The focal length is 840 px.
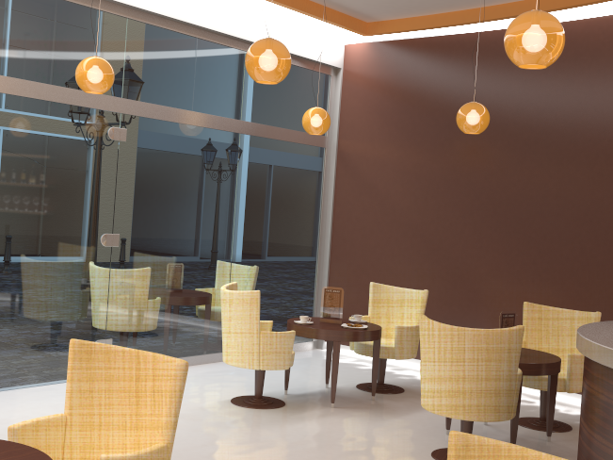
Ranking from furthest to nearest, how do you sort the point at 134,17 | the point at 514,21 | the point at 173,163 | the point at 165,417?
the point at 173,163, the point at 134,17, the point at 514,21, the point at 165,417

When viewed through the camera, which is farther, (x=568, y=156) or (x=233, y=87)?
(x=233, y=87)

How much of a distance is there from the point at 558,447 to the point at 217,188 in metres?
4.31

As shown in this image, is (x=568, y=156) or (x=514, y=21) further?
(x=568, y=156)

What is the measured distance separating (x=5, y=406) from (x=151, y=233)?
90.4 inches

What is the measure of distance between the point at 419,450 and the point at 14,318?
140 inches

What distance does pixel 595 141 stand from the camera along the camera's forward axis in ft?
26.8

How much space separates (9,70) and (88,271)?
1938mm

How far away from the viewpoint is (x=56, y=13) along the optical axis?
723 centimetres

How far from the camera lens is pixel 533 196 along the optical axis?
8.66 metres

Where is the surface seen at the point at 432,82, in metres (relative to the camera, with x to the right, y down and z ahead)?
(1.45, -1.69, 9.54)

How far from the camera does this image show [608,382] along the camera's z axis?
4.41 m

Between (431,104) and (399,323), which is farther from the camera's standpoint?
(431,104)

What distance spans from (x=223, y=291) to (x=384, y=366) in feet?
6.64

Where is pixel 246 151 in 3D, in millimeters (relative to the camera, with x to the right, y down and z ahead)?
(-667, -871, 9224)

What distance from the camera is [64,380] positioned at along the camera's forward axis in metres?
7.57

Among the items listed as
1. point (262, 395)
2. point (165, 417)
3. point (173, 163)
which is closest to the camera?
point (165, 417)

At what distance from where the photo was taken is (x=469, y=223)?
9.18 meters

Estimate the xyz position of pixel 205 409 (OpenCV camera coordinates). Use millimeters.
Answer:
(-836, 1487, 6954)

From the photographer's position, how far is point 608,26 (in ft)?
26.6

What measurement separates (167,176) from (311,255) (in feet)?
8.34

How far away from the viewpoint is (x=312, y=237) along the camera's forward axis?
10241 mm

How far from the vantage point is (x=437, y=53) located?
9.51 meters
